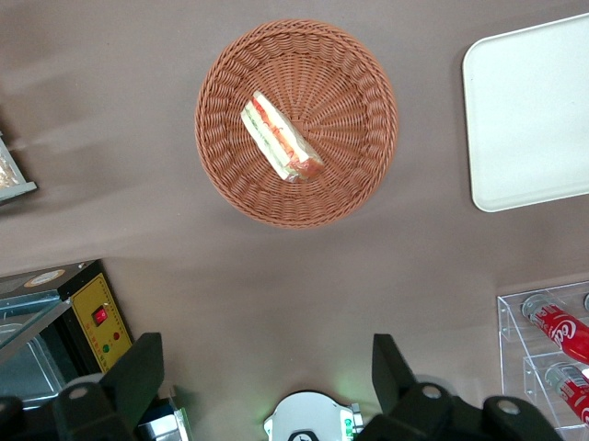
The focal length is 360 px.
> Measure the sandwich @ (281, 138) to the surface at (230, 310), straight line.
I get 35.9 centimetres.
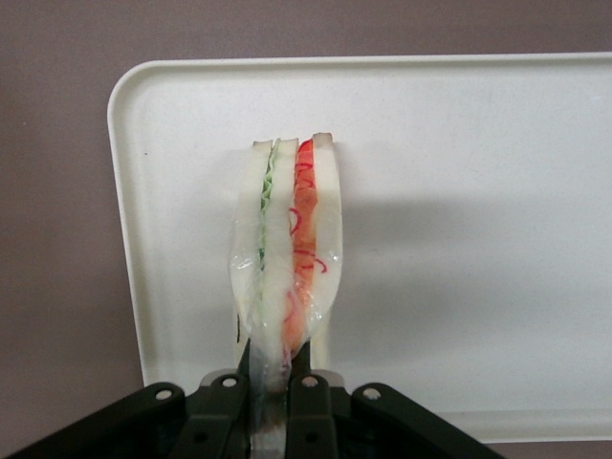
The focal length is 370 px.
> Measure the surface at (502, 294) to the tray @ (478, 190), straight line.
I get 7.6 centimetres.
